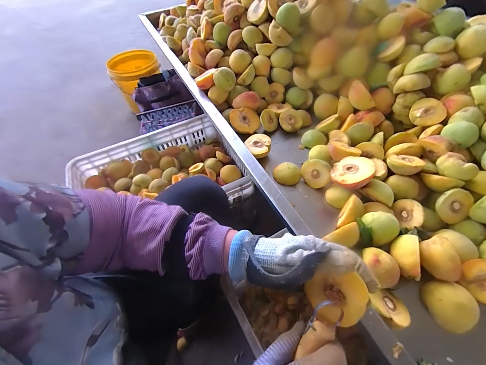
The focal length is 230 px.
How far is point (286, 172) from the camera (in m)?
0.487
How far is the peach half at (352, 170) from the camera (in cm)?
43.1
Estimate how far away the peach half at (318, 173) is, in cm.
47.7
